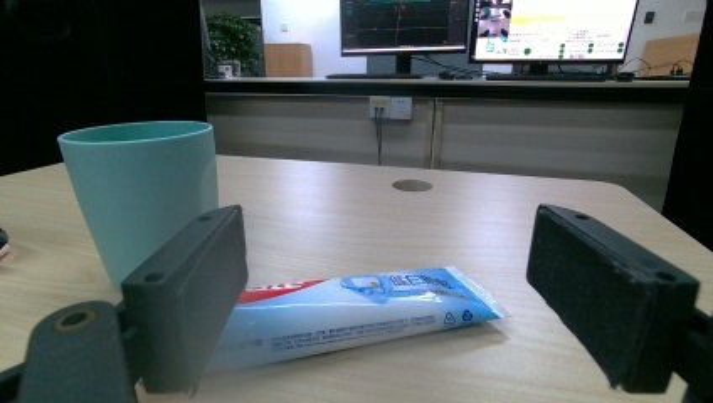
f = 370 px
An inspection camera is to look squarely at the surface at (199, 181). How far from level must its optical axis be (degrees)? 7
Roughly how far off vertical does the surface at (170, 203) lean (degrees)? 6
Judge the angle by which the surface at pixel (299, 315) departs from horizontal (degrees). 34
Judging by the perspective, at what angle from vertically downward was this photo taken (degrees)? 70
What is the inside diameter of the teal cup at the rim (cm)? 8.2
